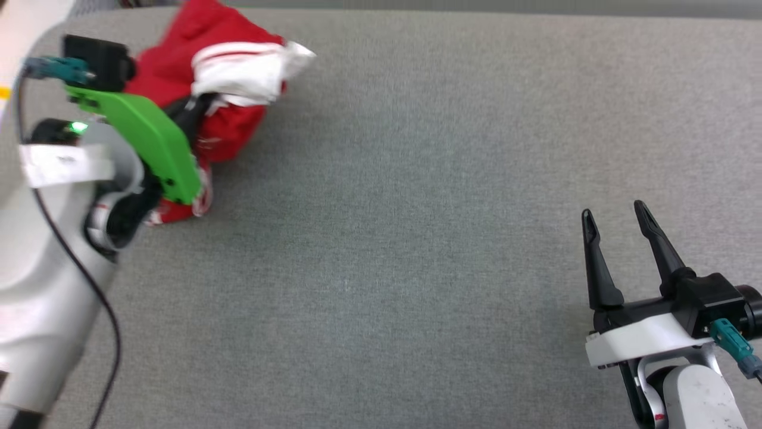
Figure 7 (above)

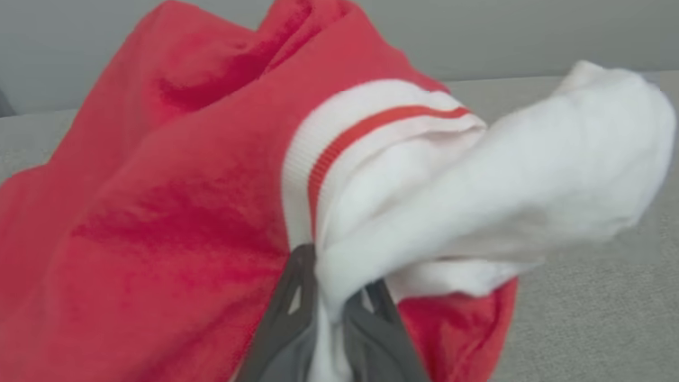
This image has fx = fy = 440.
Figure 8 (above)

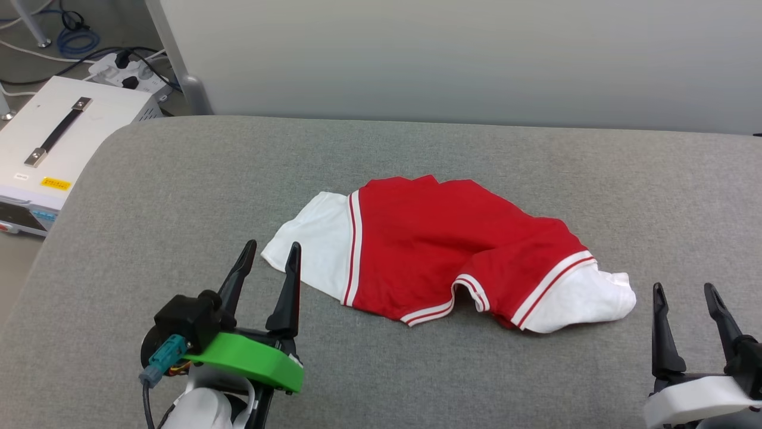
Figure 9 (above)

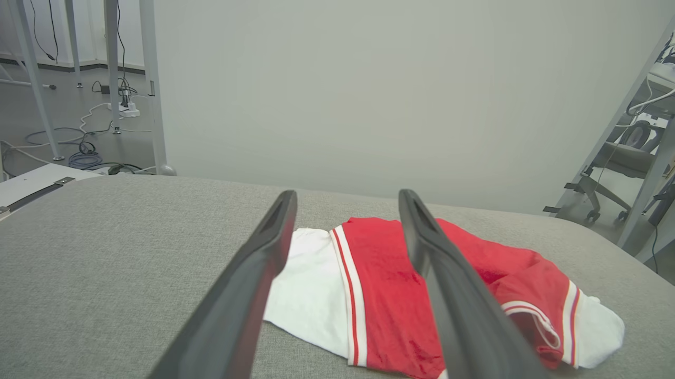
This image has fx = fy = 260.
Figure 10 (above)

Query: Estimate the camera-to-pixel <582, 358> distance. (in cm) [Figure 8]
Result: Pixel <582, 358> sits about 23.8 cm away.
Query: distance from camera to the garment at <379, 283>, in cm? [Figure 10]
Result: Close to 26.9 cm.
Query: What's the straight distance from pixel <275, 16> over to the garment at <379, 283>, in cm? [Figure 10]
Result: I get 53.6 cm.
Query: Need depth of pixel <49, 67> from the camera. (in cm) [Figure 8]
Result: That's 49.1 cm.
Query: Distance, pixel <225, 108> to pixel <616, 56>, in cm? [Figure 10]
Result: Straight line: 96.0 cm.
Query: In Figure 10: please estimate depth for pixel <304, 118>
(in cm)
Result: Pixel <304, 118> sits about 62.3 cm away.
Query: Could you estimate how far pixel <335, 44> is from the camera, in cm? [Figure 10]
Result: I'd estimate 54.7 cm.
